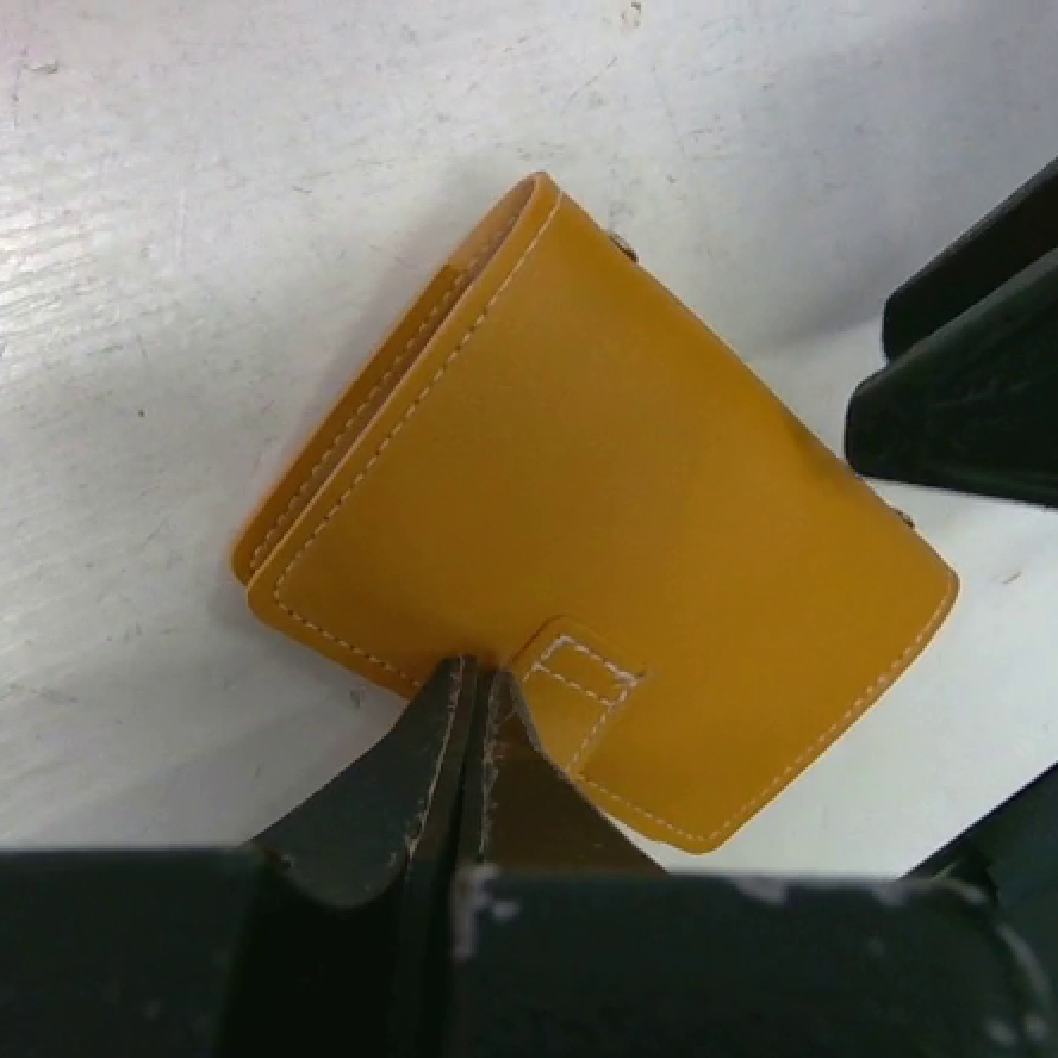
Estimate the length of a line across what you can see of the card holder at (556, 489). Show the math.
True size ≈ 10.3 cm
Edge pixels: (367, 365), (806, 764)
Apparent size = √((806 − 367)² + (764 − 365)²) = 593 px
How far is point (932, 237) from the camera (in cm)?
18.9
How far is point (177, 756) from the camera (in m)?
0.145
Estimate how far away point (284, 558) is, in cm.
13.3
